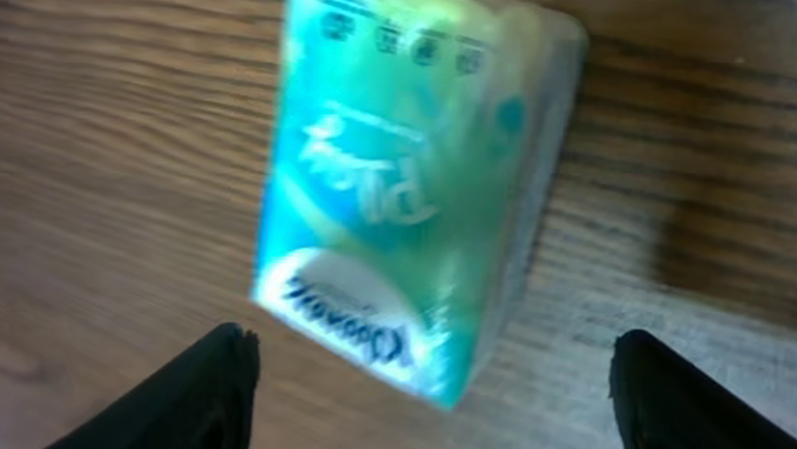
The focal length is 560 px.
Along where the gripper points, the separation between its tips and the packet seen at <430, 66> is 1.1 cm.
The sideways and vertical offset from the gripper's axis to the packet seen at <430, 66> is 0.2 cm to the left and 4.7 cm up.
